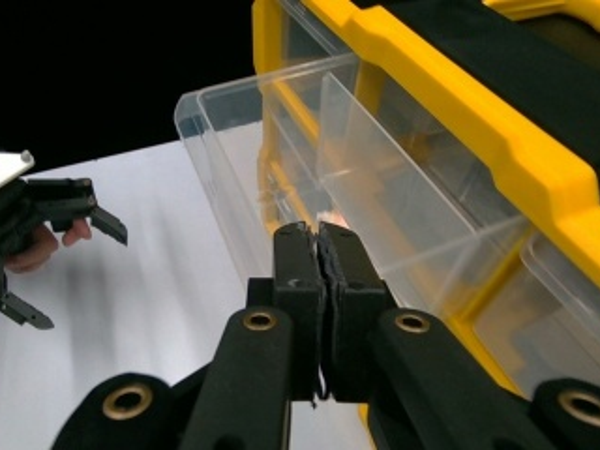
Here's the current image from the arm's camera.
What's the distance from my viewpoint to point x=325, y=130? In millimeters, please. That's 227mm.
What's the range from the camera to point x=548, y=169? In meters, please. Close to 0.129m.
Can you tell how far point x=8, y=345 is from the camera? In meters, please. 0.398m from the camera.
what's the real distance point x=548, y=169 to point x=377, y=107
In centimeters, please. Just about 12.9cm.
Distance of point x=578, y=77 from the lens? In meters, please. It's 0.161m away.
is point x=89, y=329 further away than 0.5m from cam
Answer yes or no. No.
